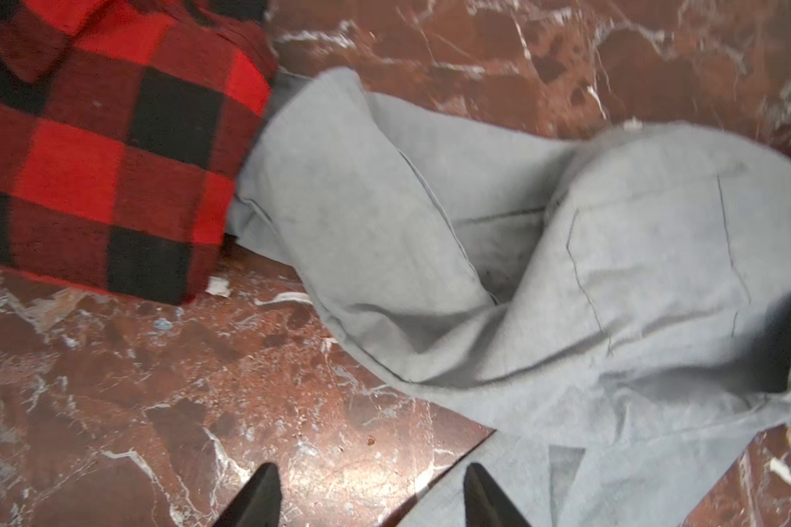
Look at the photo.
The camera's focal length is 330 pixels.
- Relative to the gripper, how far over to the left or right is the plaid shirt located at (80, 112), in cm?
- Something like 13.7 cm to the left.
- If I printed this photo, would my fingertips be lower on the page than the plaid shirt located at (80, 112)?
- Yes.
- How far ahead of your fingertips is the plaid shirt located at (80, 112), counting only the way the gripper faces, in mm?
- 118 mm along the approach axis.
